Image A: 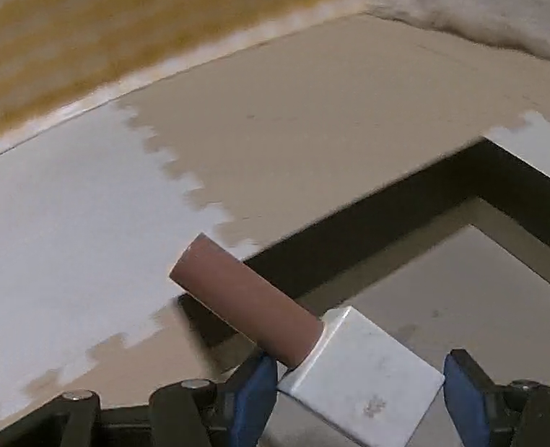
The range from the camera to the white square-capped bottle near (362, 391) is 13 cm.
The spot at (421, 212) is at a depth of 30 cm.
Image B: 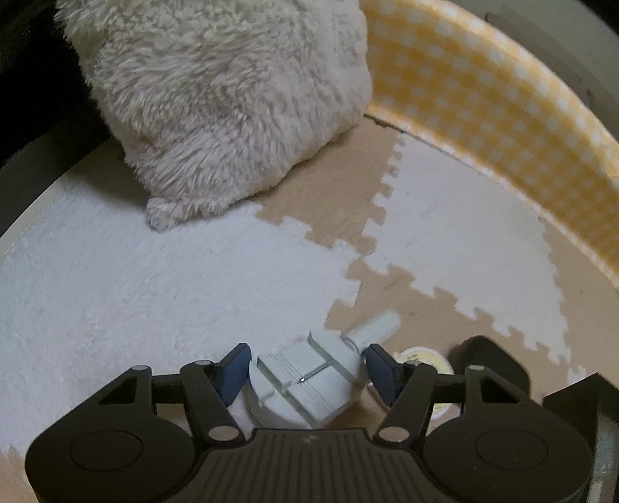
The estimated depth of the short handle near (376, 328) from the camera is 18 cm.
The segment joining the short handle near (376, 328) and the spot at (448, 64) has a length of 38 cm.
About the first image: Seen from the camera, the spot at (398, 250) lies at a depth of 31 cm.
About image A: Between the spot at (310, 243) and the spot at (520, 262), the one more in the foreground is the spot at (310, 243).
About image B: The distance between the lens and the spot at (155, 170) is 18 cm.
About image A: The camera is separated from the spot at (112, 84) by 54 cm.
